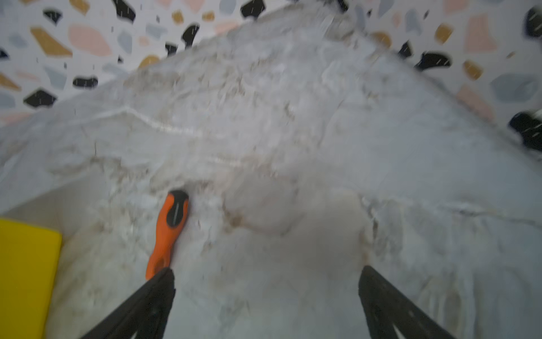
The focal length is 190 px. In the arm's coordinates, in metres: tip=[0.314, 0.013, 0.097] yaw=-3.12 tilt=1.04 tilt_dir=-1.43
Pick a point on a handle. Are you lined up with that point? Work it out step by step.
Handle: at (174, 212)
Going straight down, the gripper lands at: (288, 285)
Offset right in the image: about -0.111 m
Offset up in the image: about 0.059 m
Image right, in the arm's axes = (cos(yaw), sin(yaw)) = (cos(-3.12), sin(-3.12)) = (-1.000, -0.022)
Image up, in the arm's axes = (-sin(yaw), cos(yaw)) = (0.022, -1.000)
Move = offset right * image right + offset up * image up = -0.111 * (-1.000, -0.022) + 0.059 * (0.022, -1.000) = (0.112, -0.057) m
Goal = tip + move = (0.314, 0.013) + (0.112, -0.057) = (0.426, -0.044) m
Distance to move = sqrt(0.112^2 + (-0.057)^2) = 0.126 m
Lined up (within 0.02 m)? 0.126 >= 0.02, so no
